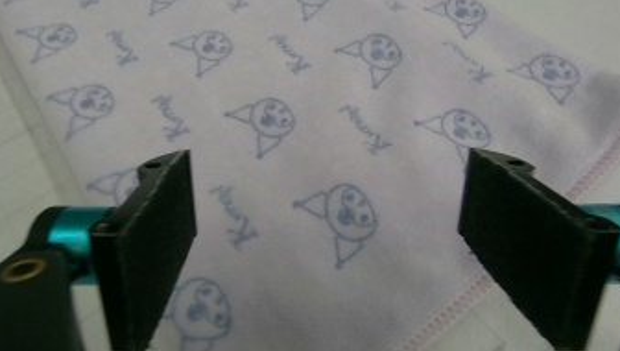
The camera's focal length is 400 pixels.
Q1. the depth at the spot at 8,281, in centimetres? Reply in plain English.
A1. From the lens, the spot at 8,281 is about 5.6 centimetres away.

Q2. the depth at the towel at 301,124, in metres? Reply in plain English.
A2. The z-distance from the camera to the towel at 301,124 is 0.168 metres.

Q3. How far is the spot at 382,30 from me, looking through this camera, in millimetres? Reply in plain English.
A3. The range from the camera to the spot at 382,30 is 202 millimetres.

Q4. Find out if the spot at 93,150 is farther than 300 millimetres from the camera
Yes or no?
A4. No.

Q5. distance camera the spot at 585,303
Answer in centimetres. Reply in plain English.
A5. From the lens, the spot at 585,303 is about 7.1 centimetres away.

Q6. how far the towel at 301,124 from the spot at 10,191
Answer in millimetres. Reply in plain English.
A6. A string stretched from the towel at 301,124 to the spot at 10,191 would measure 128 millimetres.

